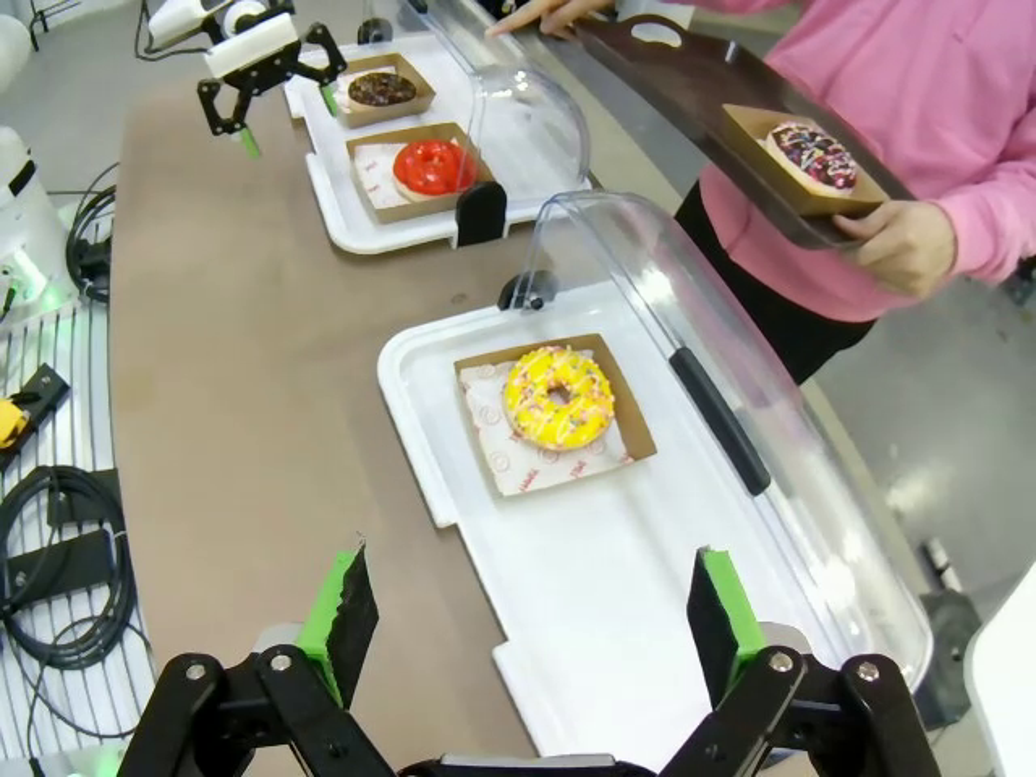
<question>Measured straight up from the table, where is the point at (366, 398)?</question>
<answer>around 0.0 centimeters</answer>
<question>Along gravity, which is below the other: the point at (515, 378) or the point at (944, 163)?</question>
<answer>the point at (515, 378)</answer>
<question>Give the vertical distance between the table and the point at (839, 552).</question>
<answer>around 18.1 centimeters</answer>
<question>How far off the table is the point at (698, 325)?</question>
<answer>around 18.7 centimeters</answer>
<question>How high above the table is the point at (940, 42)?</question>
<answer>around 35.6 centimeters</answer>
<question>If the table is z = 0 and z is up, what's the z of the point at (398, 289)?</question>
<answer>around 0.0 centimeters</answer>
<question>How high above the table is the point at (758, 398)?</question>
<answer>around 18.7 centimeters</answer>
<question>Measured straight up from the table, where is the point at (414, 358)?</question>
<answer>around 1.8 centimeters</answer>
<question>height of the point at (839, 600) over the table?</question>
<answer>around 18.5 centimeters</answer>
